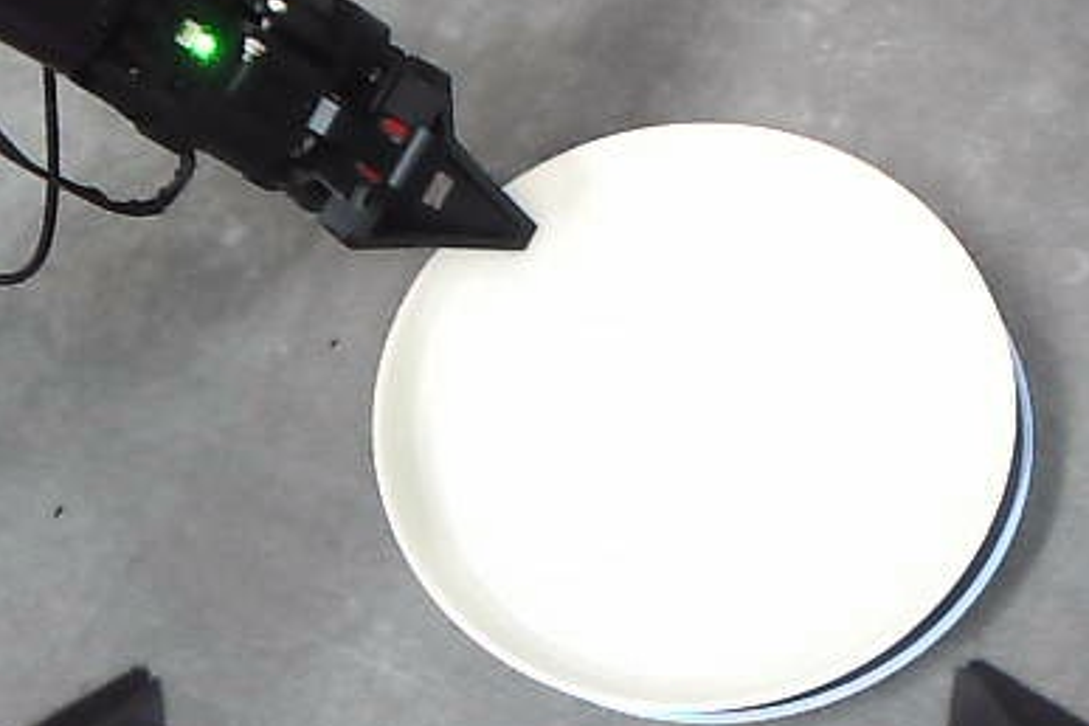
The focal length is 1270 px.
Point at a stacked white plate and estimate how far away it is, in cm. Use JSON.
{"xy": [690, 420], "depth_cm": 43.4}
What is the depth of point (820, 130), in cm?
50.0
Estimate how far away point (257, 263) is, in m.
0.524
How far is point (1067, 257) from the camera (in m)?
0.448
